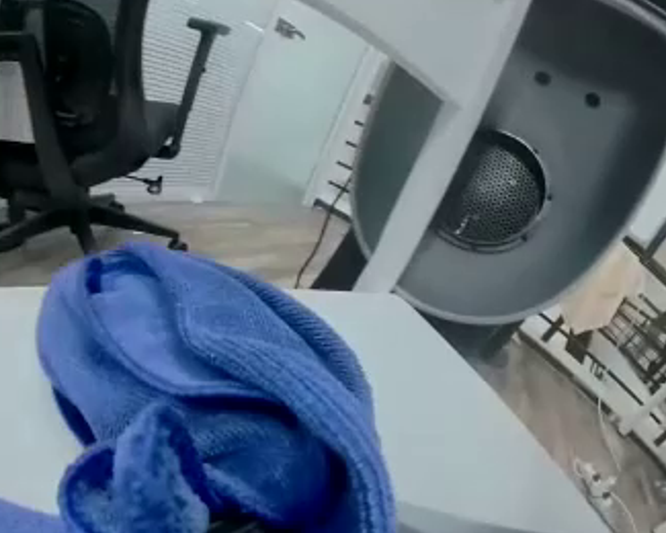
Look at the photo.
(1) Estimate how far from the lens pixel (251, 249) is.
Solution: 137.0 centimetres.
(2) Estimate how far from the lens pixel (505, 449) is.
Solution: 18.1 centimetres.
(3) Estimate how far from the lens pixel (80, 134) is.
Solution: 49.9 centimetres.
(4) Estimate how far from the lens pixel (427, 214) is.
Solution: 29.8 centimetres.
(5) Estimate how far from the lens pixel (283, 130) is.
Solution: 194.6 centimetres.
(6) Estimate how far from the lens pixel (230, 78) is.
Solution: 145.7 centimetres.
